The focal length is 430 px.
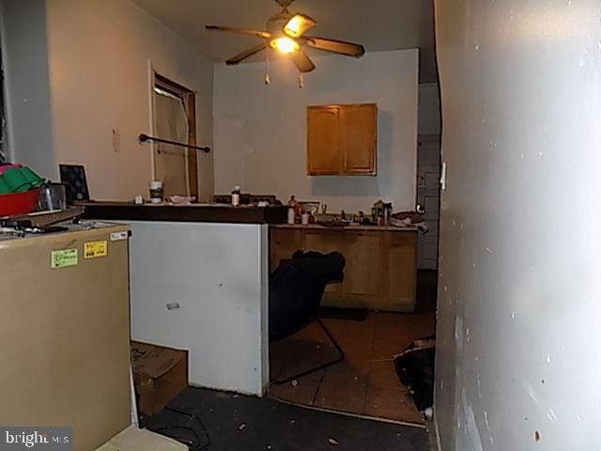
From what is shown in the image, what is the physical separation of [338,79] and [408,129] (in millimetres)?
969

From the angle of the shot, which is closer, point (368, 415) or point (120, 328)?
point (120, 328)

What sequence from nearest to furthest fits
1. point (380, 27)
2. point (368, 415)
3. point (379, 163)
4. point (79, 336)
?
1. point (79, 336)
2. point (368, 415)
3. point (380, 27)
4. point (379, 163)

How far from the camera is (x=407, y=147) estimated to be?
477 centimetres

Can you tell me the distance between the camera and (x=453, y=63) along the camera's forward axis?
1724mm

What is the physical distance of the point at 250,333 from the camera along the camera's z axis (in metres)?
2.54

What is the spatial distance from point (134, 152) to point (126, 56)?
0.78 meters

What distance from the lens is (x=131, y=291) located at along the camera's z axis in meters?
2.77

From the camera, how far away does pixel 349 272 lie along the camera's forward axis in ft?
14.6

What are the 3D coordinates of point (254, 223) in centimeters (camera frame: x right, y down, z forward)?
(-26, -1, 244)

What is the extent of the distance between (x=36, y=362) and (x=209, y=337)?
1482 mm

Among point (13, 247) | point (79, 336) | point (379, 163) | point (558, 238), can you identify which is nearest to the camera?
point (558, 238)

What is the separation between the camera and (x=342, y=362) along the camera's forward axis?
3.10 meters

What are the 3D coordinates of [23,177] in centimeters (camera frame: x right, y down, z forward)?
(-92, -16, 143)

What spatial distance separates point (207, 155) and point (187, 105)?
0.62m

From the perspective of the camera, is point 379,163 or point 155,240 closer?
point 155,240

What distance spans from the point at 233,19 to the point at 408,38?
1.77m

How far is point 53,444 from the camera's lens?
49.0 inches

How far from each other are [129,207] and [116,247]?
4.06 feet

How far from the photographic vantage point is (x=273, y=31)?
300 cm

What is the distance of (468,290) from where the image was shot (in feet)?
4.27

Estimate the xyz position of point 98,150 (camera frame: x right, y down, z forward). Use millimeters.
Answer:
(-1518, -560, 3221)

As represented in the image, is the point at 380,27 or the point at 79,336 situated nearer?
the point at 79,336
